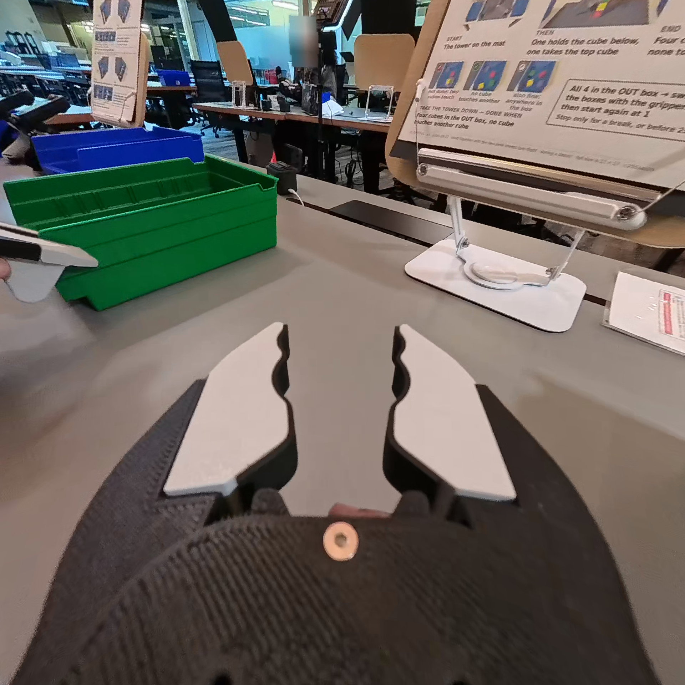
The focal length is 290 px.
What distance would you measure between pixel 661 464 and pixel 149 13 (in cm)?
823.5

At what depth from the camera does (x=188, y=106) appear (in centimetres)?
368.5

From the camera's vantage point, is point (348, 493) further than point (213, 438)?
Yes

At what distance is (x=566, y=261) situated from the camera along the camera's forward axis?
356 mm

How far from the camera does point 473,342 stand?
326mm

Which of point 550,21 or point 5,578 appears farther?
point 550,21

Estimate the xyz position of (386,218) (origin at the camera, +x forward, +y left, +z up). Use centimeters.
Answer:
(59.8, -9.1, 25.9)

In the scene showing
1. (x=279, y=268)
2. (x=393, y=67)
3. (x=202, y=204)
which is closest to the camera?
(x=202, y=204)

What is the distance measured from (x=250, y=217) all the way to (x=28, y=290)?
25.4cm

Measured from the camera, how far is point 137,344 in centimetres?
30.7

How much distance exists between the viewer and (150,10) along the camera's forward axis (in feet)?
16.168

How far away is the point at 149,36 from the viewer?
475.7 cm

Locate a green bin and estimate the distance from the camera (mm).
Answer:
(155, 222), 329 mm

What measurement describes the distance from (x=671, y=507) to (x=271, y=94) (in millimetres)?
3604

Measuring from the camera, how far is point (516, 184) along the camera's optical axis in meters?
0.286

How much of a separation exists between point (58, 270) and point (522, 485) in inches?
15.31

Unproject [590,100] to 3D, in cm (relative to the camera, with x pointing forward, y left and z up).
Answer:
(24.2, -21.0, 20.4)

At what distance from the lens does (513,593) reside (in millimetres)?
45
